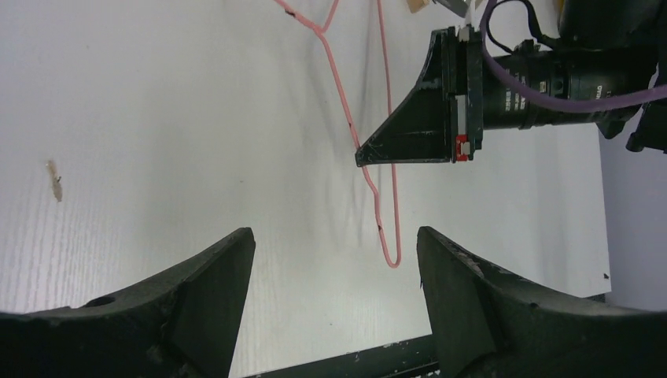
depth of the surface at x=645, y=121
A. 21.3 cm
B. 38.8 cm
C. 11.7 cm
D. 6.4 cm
A. 21.3 cm
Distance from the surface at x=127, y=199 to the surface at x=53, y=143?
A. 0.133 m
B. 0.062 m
B. 0.062 m
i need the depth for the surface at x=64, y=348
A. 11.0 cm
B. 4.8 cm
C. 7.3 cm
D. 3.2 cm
B. 4.8 cm
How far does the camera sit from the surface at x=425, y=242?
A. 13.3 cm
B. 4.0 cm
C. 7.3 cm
A. 13.3 cm
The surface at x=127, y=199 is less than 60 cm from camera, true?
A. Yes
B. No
A. Yes
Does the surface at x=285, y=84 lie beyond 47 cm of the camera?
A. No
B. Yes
A. No
